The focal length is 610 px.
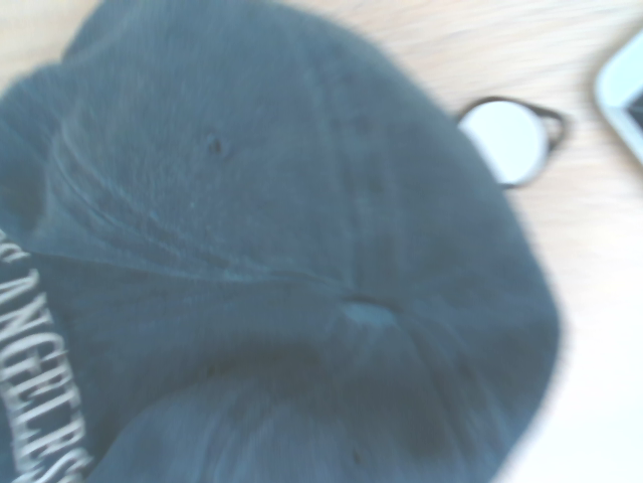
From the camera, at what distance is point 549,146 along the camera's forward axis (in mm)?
254

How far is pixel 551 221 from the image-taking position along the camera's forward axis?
0.254m

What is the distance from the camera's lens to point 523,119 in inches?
10.00

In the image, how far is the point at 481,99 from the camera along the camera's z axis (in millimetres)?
255
